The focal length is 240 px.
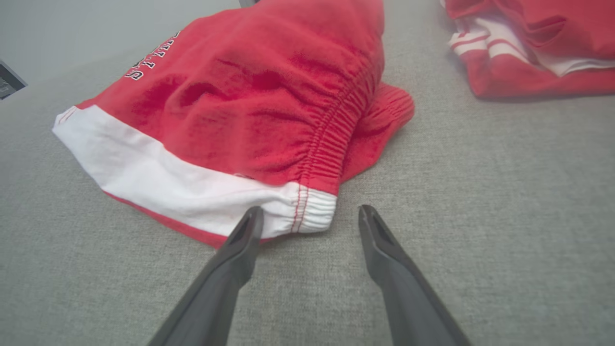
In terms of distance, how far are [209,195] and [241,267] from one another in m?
0.044

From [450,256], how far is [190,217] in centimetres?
11.5

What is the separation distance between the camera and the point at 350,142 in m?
0.120

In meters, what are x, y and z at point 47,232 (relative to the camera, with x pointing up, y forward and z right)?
(-0.027, 0.149, -0.172)

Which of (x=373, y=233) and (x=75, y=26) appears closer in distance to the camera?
(x=373, y=233)

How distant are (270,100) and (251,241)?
0.186 ft

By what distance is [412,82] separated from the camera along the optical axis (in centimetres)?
14.9

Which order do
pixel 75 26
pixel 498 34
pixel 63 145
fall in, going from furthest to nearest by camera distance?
pixel 75 26 → pixel 63 145 → pixel 498 34

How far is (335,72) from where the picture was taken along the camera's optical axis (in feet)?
0.321

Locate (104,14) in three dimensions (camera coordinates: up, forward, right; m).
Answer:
(0.504, 0.631, -0.573)

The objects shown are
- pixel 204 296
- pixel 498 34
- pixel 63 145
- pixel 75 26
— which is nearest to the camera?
pixel 204 296

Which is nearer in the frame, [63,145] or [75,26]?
[63,145]

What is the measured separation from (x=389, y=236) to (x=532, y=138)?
0.319 ft

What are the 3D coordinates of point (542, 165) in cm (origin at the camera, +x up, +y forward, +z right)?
(1.2, 10.4, 10.8)

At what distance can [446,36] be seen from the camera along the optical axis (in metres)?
0.177

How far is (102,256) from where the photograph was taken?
0.129 metres

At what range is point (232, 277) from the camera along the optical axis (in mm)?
75

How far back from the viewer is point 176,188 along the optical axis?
114mm

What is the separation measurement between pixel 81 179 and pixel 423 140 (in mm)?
231

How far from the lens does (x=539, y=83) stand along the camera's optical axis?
4.70 inches

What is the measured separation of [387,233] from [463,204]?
45mm

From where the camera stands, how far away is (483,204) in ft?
0.328

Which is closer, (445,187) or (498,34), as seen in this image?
(445,187)
